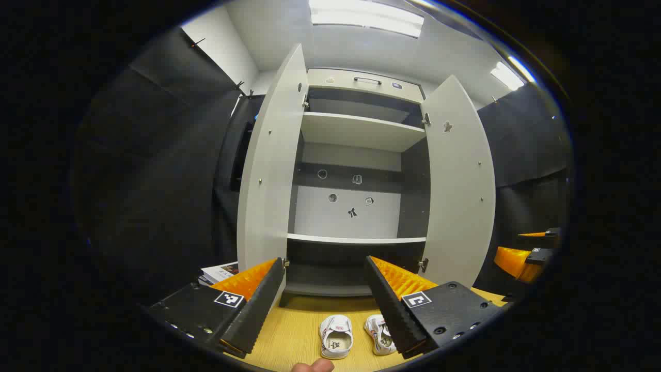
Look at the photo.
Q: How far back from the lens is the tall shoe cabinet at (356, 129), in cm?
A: roughly 58.0cm
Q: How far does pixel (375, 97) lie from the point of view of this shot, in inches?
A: roughly 22.4in
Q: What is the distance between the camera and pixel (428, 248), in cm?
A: roughly 42.5cm
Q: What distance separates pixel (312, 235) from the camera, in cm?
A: roughly 70.0cm
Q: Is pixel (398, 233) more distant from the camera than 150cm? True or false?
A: false
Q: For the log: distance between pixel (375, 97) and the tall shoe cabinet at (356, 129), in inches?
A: roughly 7.7in
